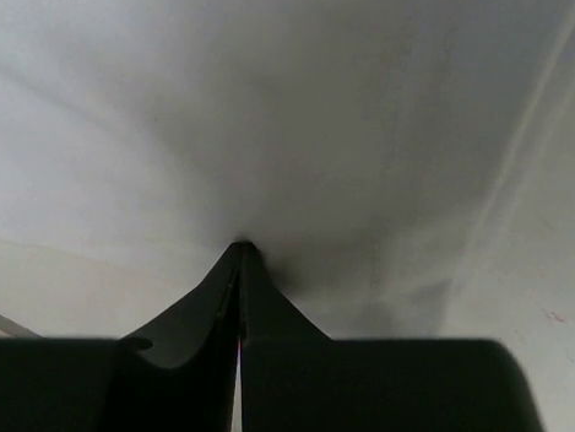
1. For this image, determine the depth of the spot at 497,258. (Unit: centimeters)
11.8 centimeters
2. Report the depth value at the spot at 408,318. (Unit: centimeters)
15.3 centimeters
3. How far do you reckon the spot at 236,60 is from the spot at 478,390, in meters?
0.074 meters
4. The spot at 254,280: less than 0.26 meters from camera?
yep
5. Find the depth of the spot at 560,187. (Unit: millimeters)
95 millimeters
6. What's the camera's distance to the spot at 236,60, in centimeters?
9.0 centimeters
